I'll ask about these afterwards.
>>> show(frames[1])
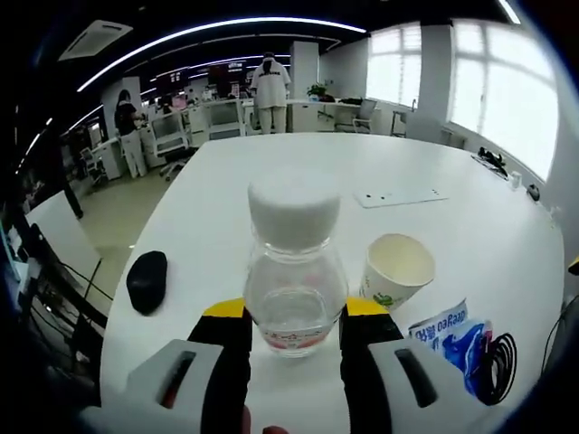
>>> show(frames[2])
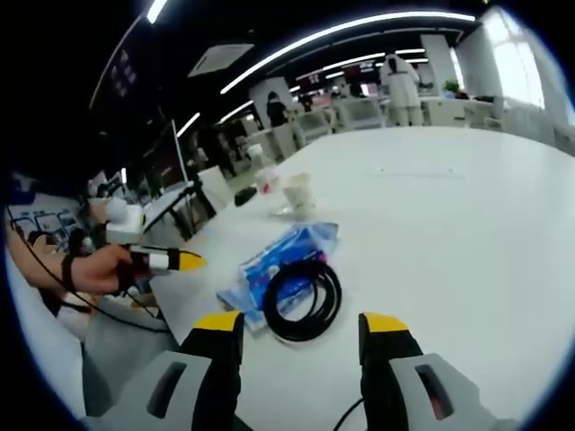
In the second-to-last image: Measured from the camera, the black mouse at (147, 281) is 0.181 m away.
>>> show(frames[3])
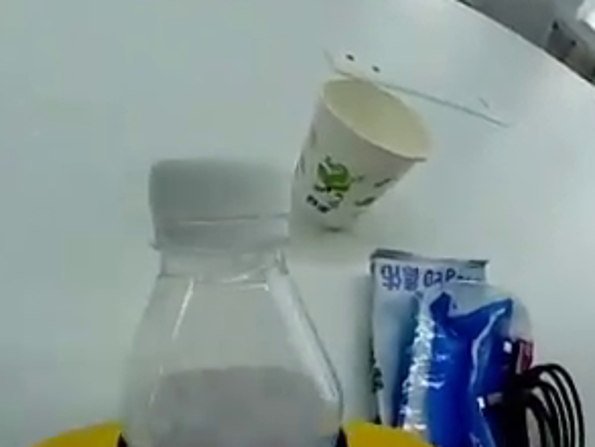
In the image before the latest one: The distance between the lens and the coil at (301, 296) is 0.254 m.
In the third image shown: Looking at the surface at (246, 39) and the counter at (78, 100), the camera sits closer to the counter at (78, 100).
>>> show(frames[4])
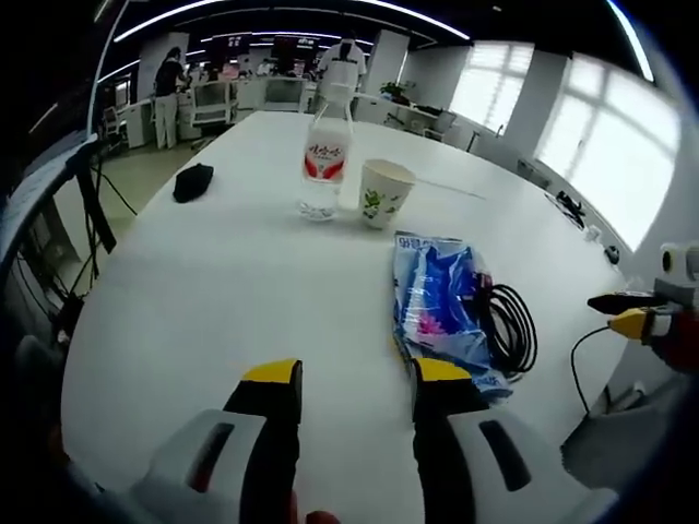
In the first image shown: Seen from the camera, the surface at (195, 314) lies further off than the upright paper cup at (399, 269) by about 0.029 m.
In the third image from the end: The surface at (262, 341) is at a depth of 0.214 m.
